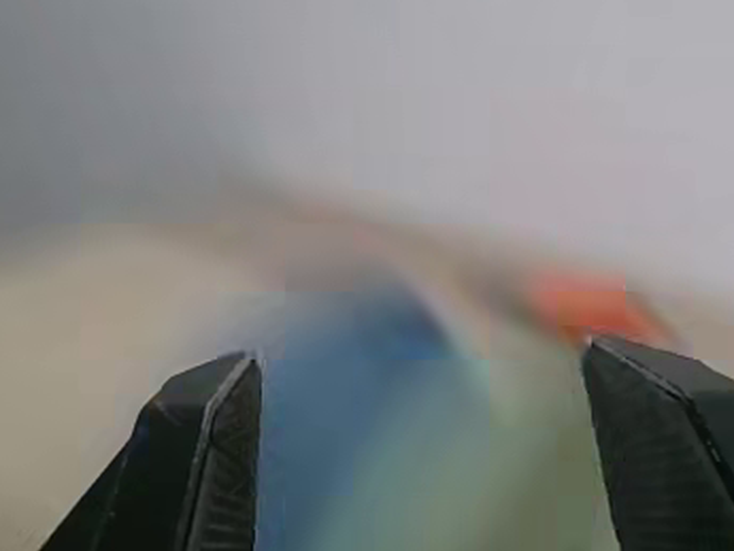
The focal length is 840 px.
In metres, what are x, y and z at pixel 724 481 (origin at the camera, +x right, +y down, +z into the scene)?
(0.029, 0.017, 0.067)

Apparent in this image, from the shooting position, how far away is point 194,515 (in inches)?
2.61

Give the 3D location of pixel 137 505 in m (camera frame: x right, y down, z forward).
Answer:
(-0.019, 0.019, 0.067)

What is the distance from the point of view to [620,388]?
3.48 inches

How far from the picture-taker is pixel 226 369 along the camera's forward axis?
0.303 feet

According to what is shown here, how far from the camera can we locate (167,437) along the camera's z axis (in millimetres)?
74

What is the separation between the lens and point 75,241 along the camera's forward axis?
0.864m

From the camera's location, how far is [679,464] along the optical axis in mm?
73

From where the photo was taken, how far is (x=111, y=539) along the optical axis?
64 millimetres

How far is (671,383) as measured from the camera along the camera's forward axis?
0.079 m

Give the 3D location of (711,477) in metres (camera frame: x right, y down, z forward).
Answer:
(0.028, 0.016, 0.067)

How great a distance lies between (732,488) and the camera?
0.216ft
